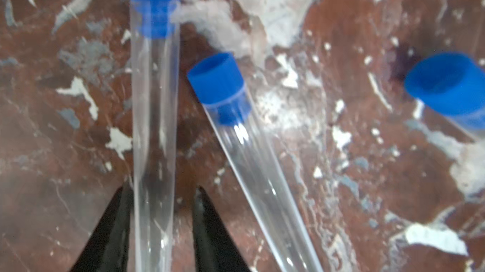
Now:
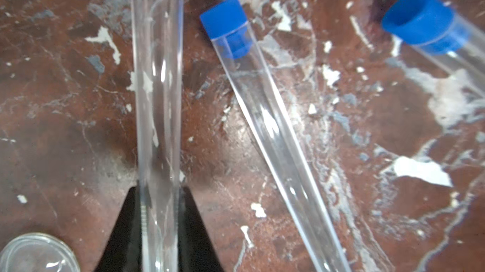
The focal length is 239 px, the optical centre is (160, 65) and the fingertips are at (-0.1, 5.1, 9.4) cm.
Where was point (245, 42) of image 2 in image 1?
[242, 111]
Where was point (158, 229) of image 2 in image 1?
out of view
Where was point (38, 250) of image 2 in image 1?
out of view
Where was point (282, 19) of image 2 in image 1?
[288, 74]
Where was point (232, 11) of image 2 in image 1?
[227, 76]
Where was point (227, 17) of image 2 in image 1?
[221, 83]
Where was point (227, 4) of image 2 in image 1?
[222, 67]
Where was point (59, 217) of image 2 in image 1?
out of view
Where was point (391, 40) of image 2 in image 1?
[413, 101]
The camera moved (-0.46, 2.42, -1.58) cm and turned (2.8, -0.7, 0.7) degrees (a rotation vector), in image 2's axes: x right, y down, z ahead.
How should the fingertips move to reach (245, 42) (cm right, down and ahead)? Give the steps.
In image 1: (242, 111)
Lens distortion: small
With the camera's turn undone = (242, 111) rotated by (-2.8, 0.7, -0.7) degrees = (247, 122)
Shift in y = 122 − 42 = 80 px
Pixels from centre = 122 − 65 = 57 px
Depth = (focal length × move down − pixels from centre × move ahead) / shift = (239 × 2.42 − 57 × (-1.58)) / 80 = (578.38 − (-90.06)) / 80 = 668.44 / 80 = 8.4 cm
Right of the camera = (x − centre x) × depth / focal length = (245 − 160) × 8.4 / 239 = 3.0 cm
Down from the camera = (y − centre y) × depth / focal length = (42 − 65) × 8.4 / 239 = -0.8 cm
Offset = (right, down, depth) − fingertips = (3.0, -0.8, 8.4) − (-0.1, 5.1, 9.4) = (3.1, -5.9, -1.0) cm
Between the fingers? no
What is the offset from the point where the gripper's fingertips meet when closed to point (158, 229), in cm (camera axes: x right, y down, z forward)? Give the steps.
In image 1: out of view, so can't triangulate
Depth by eye ≈ 9.2 cm
Right of the camera ≈ -0.1 cm
Down from the camera ≈ 6.0 cm
Offset = (right, down, depth) − fingertips = (-0.1, 6.0, 9.2) − (-0.1, 5.1, 9.4) = (0.0, 0.9, -0.2) cm
Between the fingers? yes
